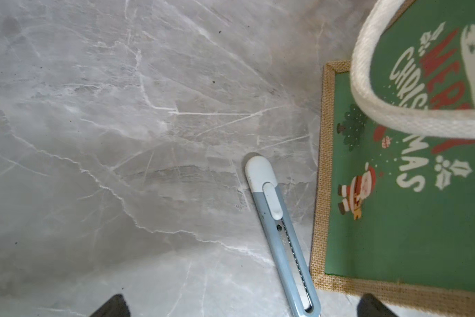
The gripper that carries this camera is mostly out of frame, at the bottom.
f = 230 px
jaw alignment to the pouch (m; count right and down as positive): [0.122, -0.013]
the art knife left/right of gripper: right
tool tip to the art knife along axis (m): 0.108
